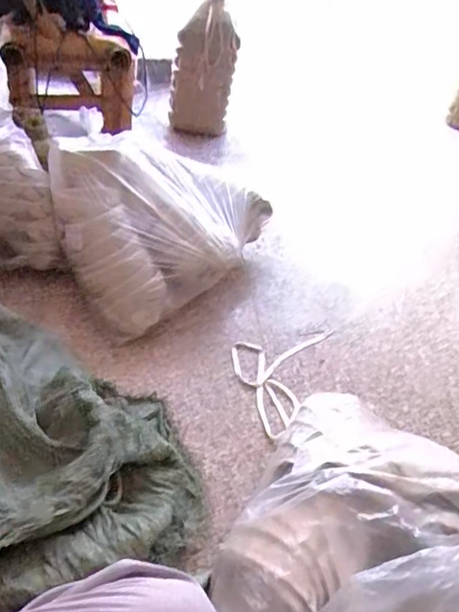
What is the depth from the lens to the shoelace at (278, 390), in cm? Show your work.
Opposite edges: (332, 332), (270, 441)
Real size across the view: about 25.9 cm
Apparent size = sqrt((332 - 270)^2 + (441 - 332)^2) = 125 px
Focal length: about 540 px
Depth = focal length * real size / apparent size = 540 * 25.9 / 125 = 111.9 cm
